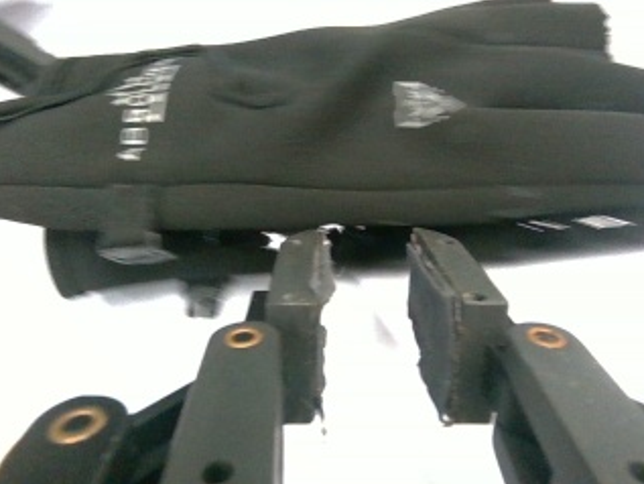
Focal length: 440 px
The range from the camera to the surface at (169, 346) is 123 mm.
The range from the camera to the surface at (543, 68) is 139 mm.
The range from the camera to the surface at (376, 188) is 105 mm.
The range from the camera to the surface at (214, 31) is 216 mm.
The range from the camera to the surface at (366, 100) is 114 mm.
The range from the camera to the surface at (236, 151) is 106 mm.
